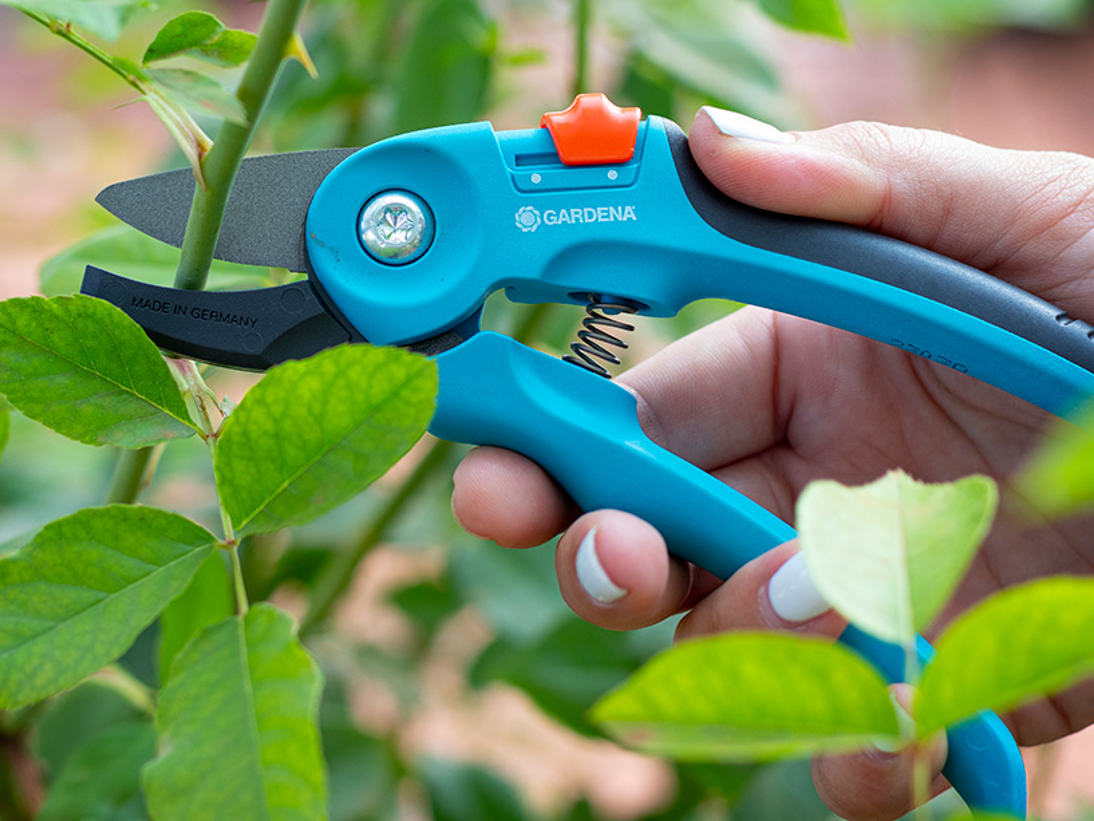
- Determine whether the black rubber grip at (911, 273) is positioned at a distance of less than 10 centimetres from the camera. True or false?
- False.
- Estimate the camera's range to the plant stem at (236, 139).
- 19.8 centimetres.
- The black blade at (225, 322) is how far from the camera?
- 22.6 centimetres.
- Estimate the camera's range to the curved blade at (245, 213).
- 23.5 centimetres.
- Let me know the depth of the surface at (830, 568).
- 15.5 centimetres.
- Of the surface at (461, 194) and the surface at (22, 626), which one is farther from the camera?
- The surface at (461, 194).
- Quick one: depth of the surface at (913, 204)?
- 26.1 centimetres.
